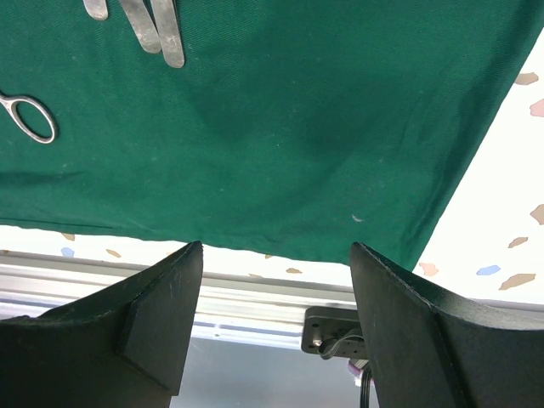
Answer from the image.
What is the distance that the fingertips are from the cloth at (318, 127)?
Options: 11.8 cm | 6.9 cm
6.9 cm
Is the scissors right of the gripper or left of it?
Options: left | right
left
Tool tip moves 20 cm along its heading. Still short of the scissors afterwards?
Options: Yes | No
No
